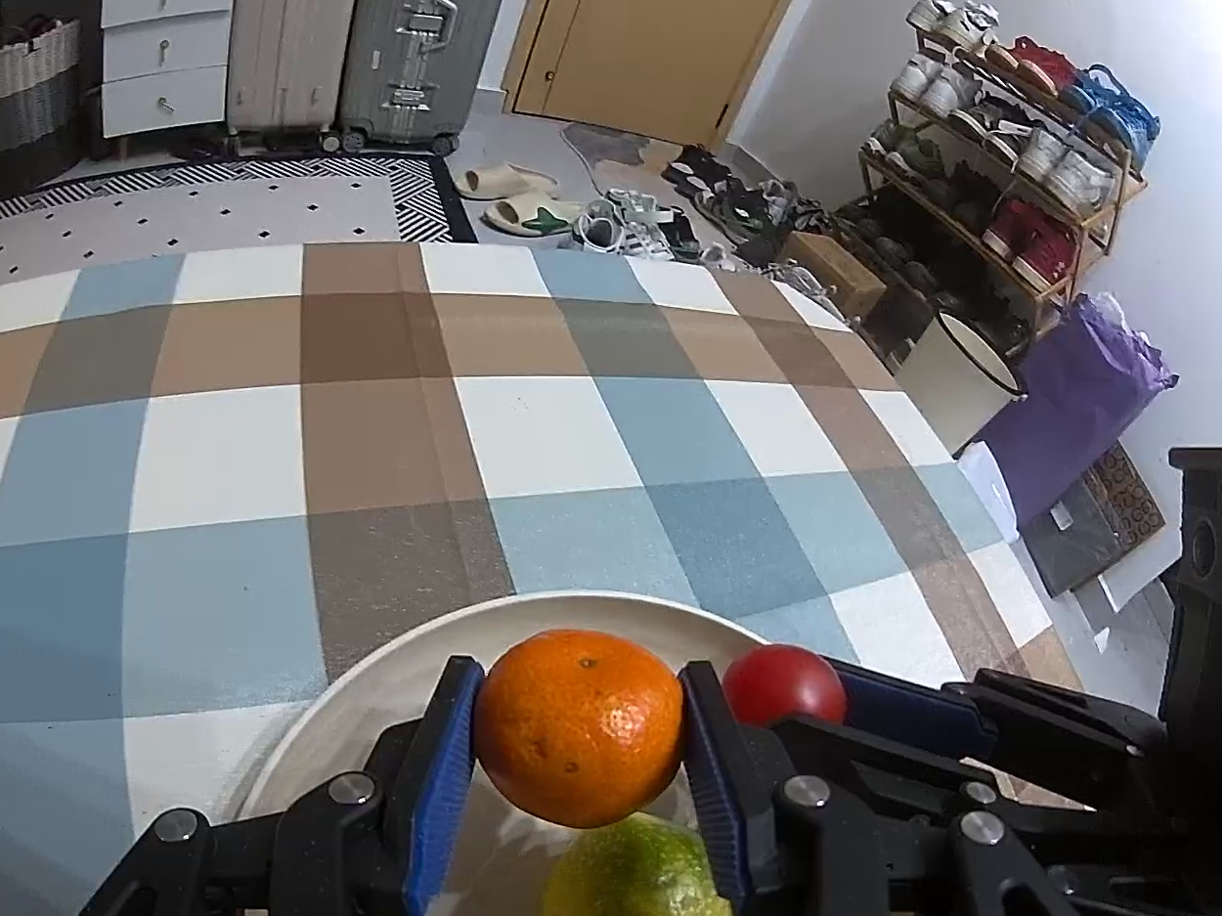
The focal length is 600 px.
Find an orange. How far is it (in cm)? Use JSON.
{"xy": [577, 720], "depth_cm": 9.8}
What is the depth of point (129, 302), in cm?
21.5
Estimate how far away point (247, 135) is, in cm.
113.0
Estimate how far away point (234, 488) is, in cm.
18.4
